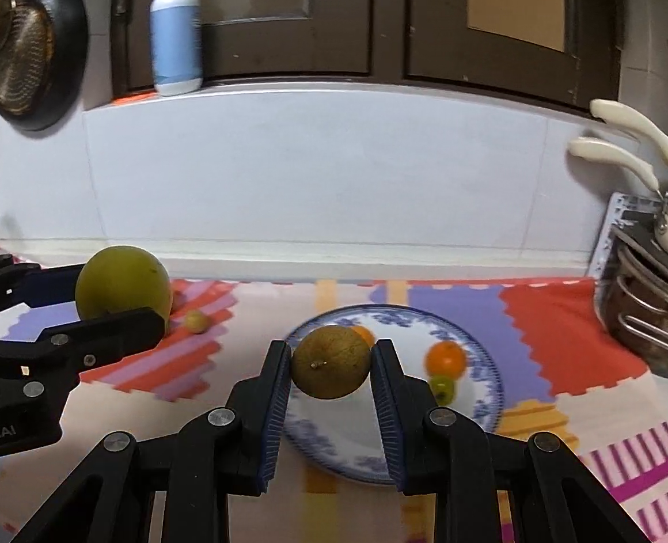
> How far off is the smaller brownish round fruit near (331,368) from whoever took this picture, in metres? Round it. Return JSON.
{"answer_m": 0.10}
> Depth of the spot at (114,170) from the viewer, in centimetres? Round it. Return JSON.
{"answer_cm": 39}
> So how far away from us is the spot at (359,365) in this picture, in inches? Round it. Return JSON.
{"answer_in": 4}
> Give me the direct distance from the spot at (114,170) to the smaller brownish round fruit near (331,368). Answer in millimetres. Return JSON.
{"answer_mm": 431}
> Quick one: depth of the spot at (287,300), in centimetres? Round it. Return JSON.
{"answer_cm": 43}
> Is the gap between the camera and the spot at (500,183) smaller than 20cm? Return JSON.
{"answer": false}
